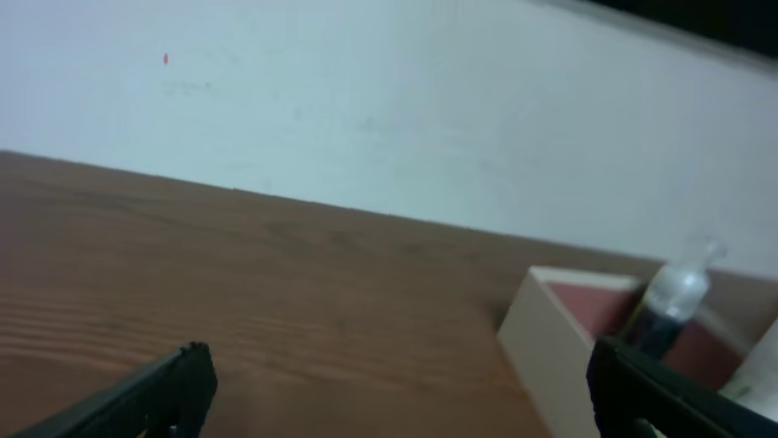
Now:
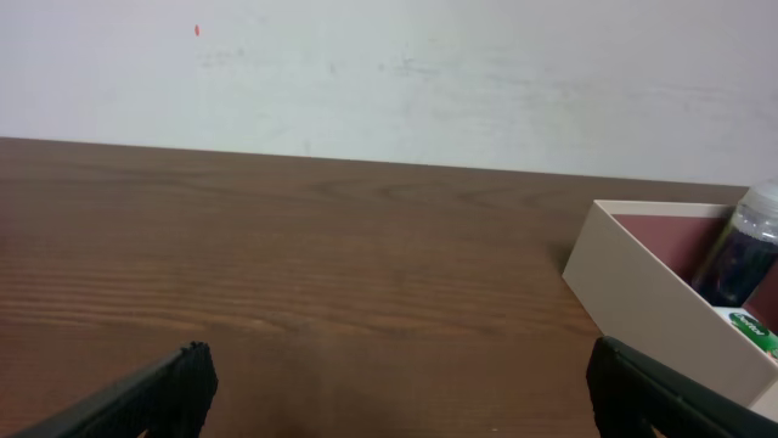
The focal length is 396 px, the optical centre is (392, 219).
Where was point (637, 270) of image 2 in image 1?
[563, 338]
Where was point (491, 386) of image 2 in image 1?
out of view
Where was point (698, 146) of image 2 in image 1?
[622, 223]
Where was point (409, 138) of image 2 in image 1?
[364, 187]
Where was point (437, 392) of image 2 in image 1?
out of view
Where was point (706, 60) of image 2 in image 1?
[630, 150]
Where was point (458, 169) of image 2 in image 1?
[409, 222]
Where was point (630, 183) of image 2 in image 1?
[564, 250]
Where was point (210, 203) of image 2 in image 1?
[154, 233]
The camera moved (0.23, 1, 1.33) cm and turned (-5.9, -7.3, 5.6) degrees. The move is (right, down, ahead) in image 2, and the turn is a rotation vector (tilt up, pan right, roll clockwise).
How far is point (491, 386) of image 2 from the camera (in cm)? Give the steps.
Match in image 1: out of view, so can't triangulate
Depth ~ 29.0 cm
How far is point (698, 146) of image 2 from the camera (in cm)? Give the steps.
Match in image 1: (622, 223)
Lens distortion: small
Without the rotation = (622, 223) rotated by (5.9, 7.3, -5.6) degrees = (695, 153)
Parallax in y = 153 - 146 = 7 px, too small to triangulate
Depth ~ 64.3 cm
